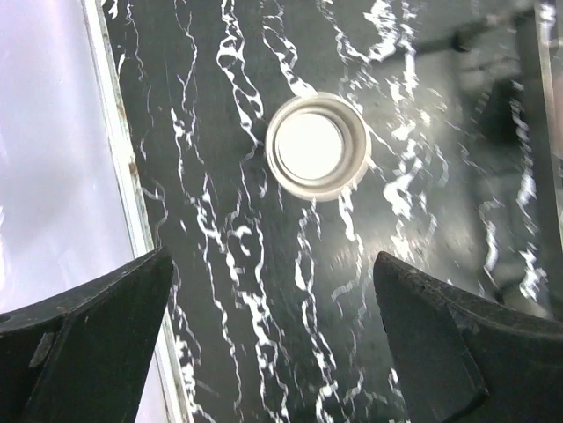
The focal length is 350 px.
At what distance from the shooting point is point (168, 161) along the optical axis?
34.5cm

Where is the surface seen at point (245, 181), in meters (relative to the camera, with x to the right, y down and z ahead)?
(-0.029, -0.033, 0.346)

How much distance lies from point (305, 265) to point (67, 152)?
0.248 metres

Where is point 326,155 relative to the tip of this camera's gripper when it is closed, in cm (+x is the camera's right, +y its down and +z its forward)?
(4.5, -6.7, 13.8)

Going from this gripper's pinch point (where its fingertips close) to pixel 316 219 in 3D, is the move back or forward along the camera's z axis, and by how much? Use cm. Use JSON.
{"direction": "forward", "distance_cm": 20.2}

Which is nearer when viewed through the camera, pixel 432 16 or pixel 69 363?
pixel 69 363

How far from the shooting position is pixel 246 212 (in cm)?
35.3

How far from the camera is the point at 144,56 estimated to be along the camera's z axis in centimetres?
32.6

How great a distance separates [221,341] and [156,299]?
277 mm

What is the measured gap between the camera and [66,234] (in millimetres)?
290

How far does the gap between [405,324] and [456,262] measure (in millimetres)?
285

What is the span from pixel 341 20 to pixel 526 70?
0.177 metres

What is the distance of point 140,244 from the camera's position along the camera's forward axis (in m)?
0.364

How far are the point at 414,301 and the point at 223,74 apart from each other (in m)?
0.288

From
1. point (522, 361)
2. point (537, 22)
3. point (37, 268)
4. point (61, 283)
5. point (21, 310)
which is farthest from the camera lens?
point (537, 22)

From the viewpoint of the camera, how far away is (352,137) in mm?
278

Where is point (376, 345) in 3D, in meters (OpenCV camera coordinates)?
(0.111, 0.145, 0.377)

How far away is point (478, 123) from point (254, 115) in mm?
215

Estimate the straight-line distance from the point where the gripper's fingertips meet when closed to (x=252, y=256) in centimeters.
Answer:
21.5

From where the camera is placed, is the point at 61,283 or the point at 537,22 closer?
the point at 61,283

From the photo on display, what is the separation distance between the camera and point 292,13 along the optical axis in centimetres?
31.3

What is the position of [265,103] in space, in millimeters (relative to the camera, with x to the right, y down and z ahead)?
(-9, -105, 330)

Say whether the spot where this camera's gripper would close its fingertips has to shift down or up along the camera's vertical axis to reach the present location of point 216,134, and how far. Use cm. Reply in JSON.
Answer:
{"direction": "up", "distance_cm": 9.7}

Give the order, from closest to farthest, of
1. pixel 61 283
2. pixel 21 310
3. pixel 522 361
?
pixel 522 361 < pixel 21 310 < pixel 61 283

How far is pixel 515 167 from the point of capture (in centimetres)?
33.3

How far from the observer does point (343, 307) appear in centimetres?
36.9

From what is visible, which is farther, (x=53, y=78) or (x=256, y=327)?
(x=256, y=327)
